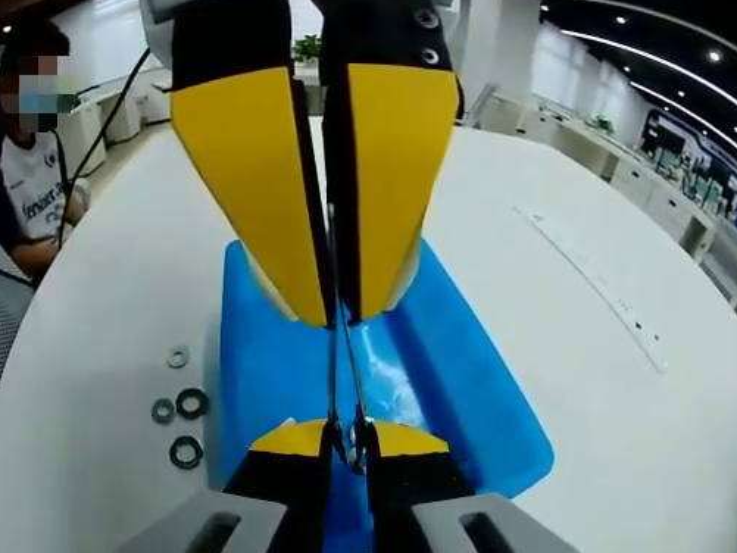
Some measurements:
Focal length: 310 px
camera-to-point (159, 322) distance - 17.8 cm.
point-to-point distance point (159, 322)–point (321, 344) - 11.6 cm.
point (608, 343) z distance from camera - 21.6 cm.
lens-to-point (403, 53) distance - 4.5 cm.
point (94, 322) vs point (490, 175) nearer camera - Point (94, 322).
direct distance point (94, 322)–point (490, 175) - 55.3 cm.
distance from camera to point (321, 344) - 18.5 cm.
point (561, 372) observed depth - 18.9 cm.
